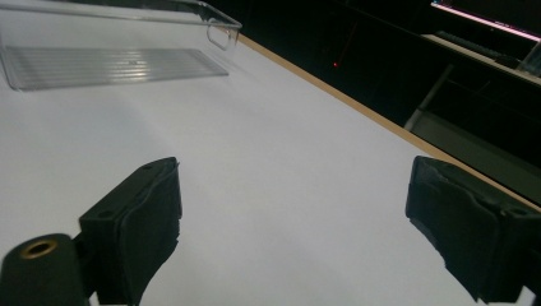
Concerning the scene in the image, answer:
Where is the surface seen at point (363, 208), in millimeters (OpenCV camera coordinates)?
(89, 53, 264)

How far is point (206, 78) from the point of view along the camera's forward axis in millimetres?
384

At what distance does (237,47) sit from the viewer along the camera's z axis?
0.53 meters

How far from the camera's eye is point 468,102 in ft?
4.87

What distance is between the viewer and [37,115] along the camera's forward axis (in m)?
0.23

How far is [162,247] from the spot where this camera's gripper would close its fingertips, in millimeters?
56

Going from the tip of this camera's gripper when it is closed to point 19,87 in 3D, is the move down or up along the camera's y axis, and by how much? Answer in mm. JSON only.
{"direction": "up", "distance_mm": 66}

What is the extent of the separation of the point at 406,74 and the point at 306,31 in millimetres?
641

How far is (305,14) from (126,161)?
1456 mm

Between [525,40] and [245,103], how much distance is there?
150.5 cm

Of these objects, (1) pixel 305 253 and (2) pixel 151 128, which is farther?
(2) pixel 151 128

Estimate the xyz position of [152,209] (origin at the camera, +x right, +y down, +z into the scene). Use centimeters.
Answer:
(-3.1, 1.5, 7.3)

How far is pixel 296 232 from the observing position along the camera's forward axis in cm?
21.7

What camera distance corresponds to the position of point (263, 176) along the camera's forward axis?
258mm

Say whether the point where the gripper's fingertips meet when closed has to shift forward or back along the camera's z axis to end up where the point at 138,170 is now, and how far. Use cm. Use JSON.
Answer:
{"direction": "back", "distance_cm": 2.9}

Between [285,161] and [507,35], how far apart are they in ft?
5.01

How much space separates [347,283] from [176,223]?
5.99 inches

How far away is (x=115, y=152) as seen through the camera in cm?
22.7

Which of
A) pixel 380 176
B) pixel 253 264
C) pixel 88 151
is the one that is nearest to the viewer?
pixel 253 264

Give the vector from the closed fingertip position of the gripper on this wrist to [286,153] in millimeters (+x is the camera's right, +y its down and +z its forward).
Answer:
(9, -6, 187)

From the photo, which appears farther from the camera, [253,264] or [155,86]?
[155,86]

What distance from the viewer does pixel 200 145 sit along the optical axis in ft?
0.87

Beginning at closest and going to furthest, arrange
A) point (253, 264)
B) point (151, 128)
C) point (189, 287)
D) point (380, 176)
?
point (189, 287) → point (253, 264) → point (151, 128) → point (380, 176)

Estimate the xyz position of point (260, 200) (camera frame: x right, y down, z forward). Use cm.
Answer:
(-0.7, 4.0, 23.2)

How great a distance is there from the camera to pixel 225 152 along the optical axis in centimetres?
26.9

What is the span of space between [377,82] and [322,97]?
1471mm

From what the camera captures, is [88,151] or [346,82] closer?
[88,151]
